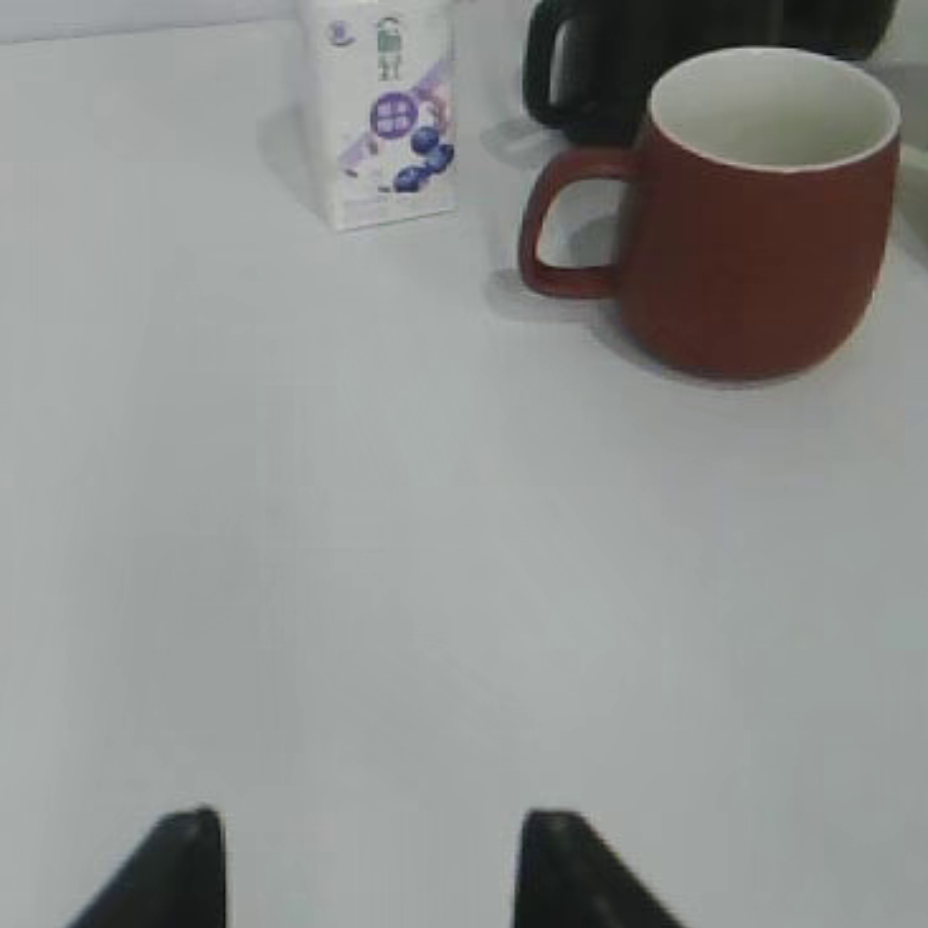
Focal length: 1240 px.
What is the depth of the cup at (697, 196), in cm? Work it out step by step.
Actual span ~ 10.8 cm
Edges: (559, 157), (883, 250)
Apparent span = sqrt((883 - 559)**2 + (250 - 157)**2) = 337 px
Depth = focal length * actual span / apparent span = 1240 * 10.8 / 337 = 39.7 cm
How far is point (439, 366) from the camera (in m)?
0.449
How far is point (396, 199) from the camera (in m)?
0.507
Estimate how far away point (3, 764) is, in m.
0.343
